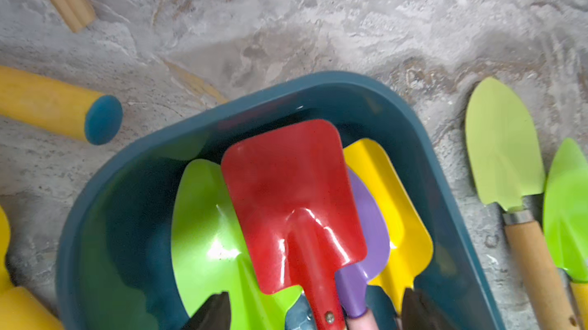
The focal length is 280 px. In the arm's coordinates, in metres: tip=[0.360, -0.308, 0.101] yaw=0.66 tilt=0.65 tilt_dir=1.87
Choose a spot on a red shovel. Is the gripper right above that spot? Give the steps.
Red shovel: pixel (292, 205)
Where the gripper would land: (286, 254)
Error right in the picture ~ 0.002 m
Error up in the picture ~ 0.027 m
Picture right, in the arm's axes = (cos(yaw), sin(yaw)) = (cos(0.66), sin(0.66)) = (0.790, 0.613)
Picture up, in the arm's axes = (-sin(yaw), cos(yaw)) = (-0.613, 0.790)
Move = error right * picture right + error up * picture up = 0.002 * (0.790, 0.613) + 0.027 * (-0.613, 0.790) = (-0.015, 0.023) m
Goal = tip + move = (0.360, -0.308) + (-0.015, 0.023) = (0.345, -0.285) m
Length of the move = sqrt((-0.015)**2 + 0.023**2) = 0.027 m
Lined up (within 0.02 m)? 0.027 >= 0.02, so no
